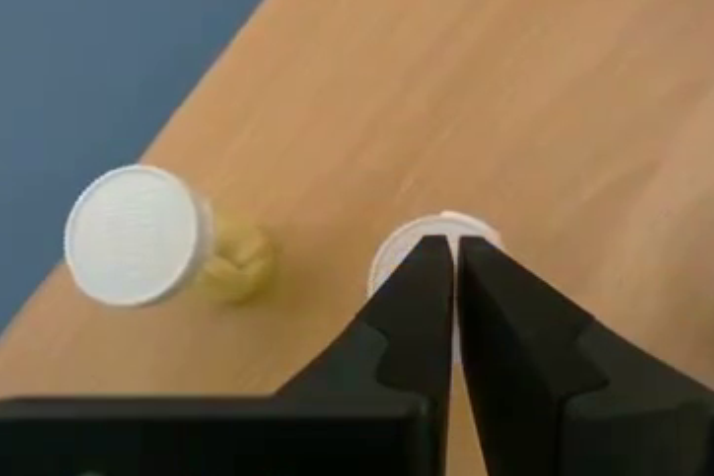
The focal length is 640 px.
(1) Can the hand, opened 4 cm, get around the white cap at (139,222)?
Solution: yes
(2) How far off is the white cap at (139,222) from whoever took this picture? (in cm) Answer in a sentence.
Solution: I'd say 11.8 cm.
